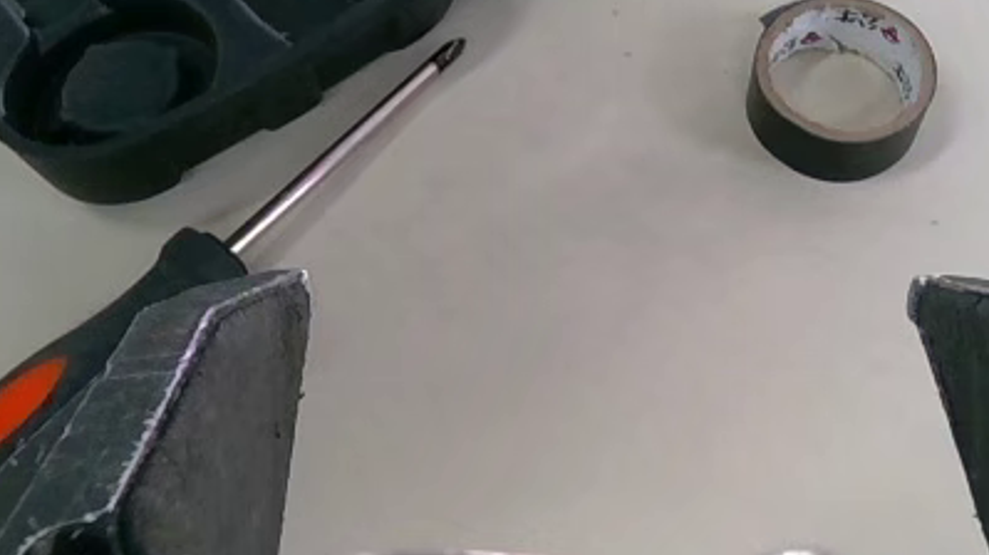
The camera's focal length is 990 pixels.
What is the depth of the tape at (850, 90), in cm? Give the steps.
True span: about 4.5 cm
Edges: (751, 69), (928, 107)
Apparent span = sqrt((928 - 751)^2 + (107 - 69)^2) = 181 px
Depth = focal length * true span / apparent span = 990 * 4.5 / 181 = 24.6 cm
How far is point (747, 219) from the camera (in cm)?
25.5
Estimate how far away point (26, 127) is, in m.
0.257
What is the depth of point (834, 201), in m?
0.256
